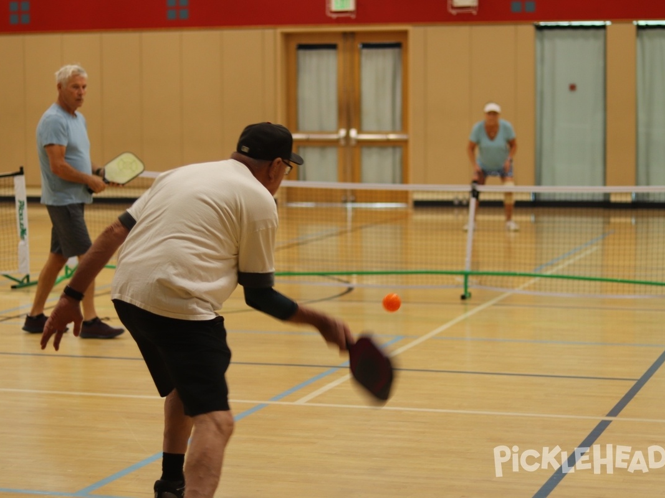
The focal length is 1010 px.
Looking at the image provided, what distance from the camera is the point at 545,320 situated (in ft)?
26.4

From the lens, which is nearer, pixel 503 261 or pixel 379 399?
pixel 379 399

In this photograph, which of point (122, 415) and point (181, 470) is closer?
point (181, 470)

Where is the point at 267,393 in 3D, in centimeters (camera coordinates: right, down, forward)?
(-37, 82, 569)

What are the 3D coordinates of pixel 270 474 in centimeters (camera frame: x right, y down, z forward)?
(-26, 95, 424)

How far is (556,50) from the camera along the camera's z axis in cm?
1905

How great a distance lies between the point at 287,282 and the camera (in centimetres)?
1026

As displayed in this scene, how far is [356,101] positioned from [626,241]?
7804 mm

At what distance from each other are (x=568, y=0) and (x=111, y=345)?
14.1 meters

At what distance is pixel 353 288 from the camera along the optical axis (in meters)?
9.91

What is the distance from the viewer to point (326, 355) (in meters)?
6.77

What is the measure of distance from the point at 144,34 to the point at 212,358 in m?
18.3

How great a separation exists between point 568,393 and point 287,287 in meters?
4.74

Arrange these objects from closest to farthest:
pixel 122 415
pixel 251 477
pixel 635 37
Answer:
pixel 251 477 < pixel 122 415 < pixel 635 37

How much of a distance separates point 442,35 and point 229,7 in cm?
429

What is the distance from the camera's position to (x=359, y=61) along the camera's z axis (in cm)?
1992

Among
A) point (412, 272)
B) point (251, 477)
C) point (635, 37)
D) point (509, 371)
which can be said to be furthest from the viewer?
point (635, 37)

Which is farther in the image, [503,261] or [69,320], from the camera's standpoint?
[503,261]

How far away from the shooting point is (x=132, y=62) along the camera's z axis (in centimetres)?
2059

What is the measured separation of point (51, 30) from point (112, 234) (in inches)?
741

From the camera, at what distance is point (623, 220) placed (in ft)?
55.5

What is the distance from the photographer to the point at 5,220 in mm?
17308

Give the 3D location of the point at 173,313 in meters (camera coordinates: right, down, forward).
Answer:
(-0.50, 0.20, 3.20)
